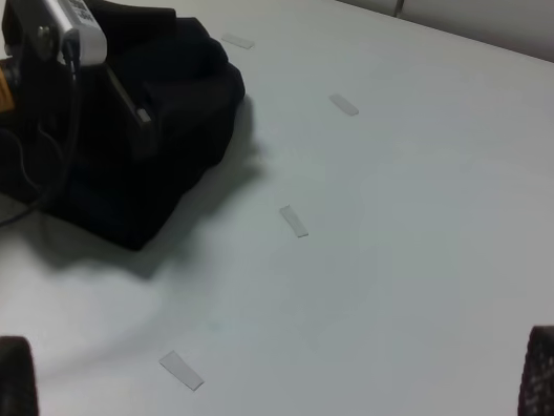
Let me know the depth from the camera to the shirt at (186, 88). 42.7 centimeters
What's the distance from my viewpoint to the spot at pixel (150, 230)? 43.8 centimeters
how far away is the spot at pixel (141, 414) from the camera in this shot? 36.6 centimeters
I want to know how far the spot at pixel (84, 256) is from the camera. 43.1 centimeters
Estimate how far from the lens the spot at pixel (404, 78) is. 60.2 centimeters
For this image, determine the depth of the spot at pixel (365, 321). 42.3 centimeters
